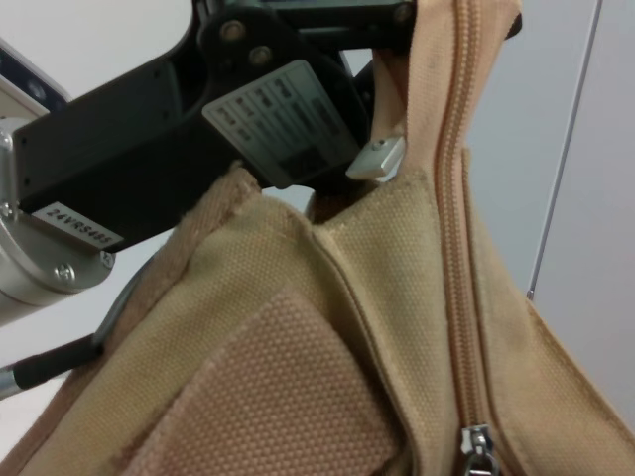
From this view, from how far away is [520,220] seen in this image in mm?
494

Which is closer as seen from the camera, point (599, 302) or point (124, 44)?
point (599, 302)

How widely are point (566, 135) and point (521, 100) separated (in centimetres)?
4.8

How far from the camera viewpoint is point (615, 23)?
44.5cm

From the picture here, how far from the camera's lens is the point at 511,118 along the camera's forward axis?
0.499m

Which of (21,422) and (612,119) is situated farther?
(21,422)

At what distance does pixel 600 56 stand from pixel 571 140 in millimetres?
64

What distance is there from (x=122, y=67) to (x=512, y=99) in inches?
15.80

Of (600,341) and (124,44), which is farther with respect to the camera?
(124,44)

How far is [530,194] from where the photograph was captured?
1.602 ft

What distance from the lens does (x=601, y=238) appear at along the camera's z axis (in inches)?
17.87

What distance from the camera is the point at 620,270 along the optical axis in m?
0.446

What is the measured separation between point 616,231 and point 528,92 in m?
0.131

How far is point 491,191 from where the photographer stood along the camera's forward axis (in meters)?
0.509

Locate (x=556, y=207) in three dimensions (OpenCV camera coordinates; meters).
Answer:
(0.183, -0.025, 0.476)

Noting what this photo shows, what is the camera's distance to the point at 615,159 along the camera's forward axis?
1.468 feet

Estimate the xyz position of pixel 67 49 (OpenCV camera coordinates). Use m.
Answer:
(-0.255, -0.190, 0.605)

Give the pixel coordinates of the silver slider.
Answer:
(478, 442)
